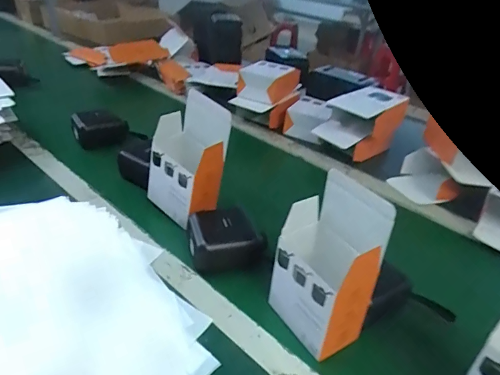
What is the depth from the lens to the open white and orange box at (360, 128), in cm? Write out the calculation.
Edges: (391, 91), (353, 161)
Real size across the view ~ 17.1 cm
Size in the image = sqrt((391 - 353)**2 + (161 - 91)**2) = 80 px
Focal length ~ 400 px
Depth = focal length * real size / size in the image = 400 * 17.1 / 80 = 85.5 cm
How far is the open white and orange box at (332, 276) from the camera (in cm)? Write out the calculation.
Edges: (354, 179), (304, 347)
Real size across the view ~ 19.4 cm
Size in the image = sqrt((354 - 304)**2 + (347 - 179)**2) = 175 px
Depth = focal length * real size / size in the image = 400 * 19.4 / 175 = 44.3 cm
